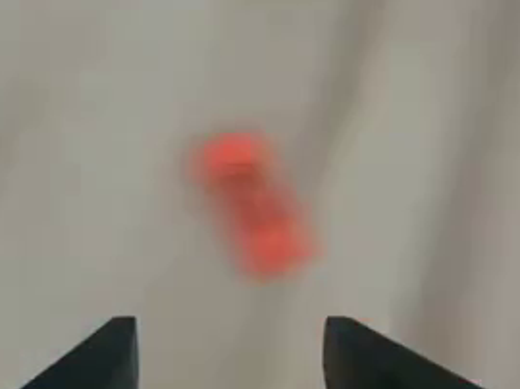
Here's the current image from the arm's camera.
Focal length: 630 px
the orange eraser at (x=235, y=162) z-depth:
21 cm
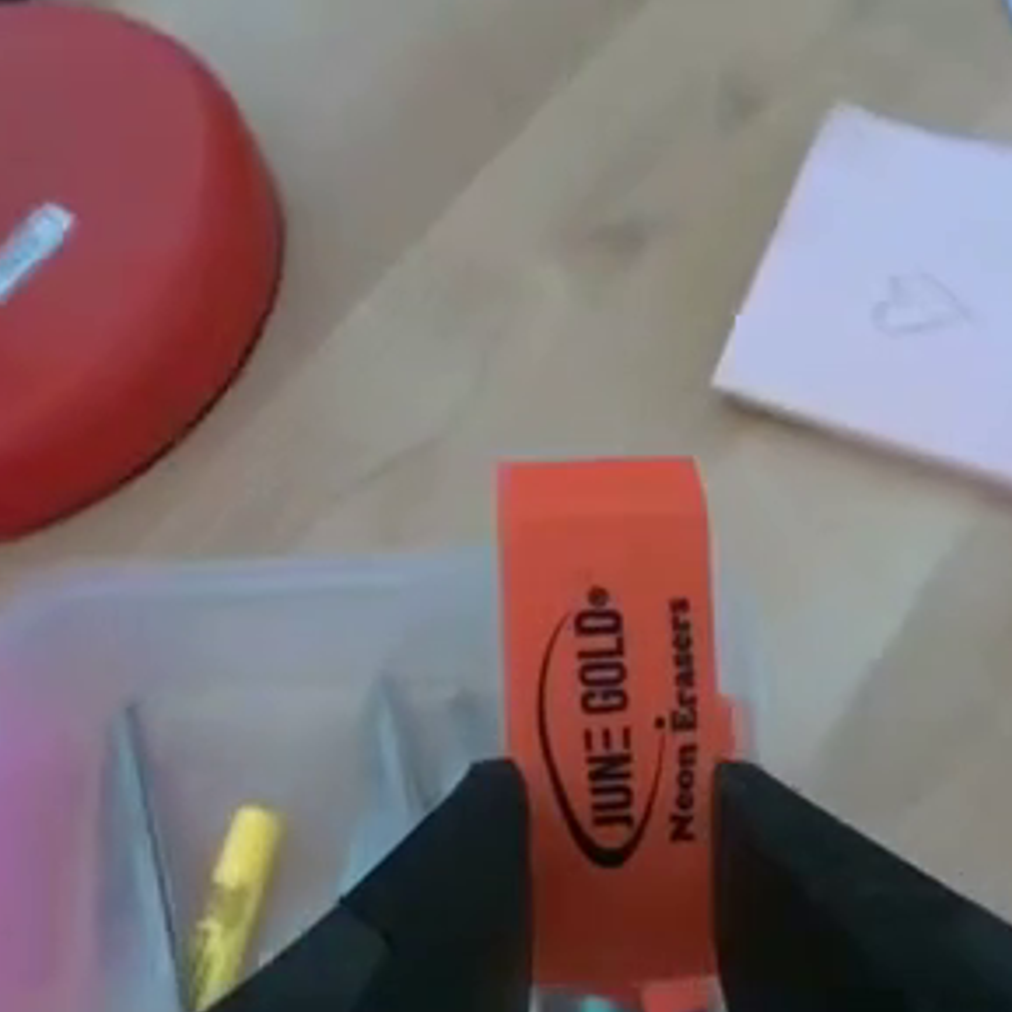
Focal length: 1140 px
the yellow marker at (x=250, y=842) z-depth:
19 cm
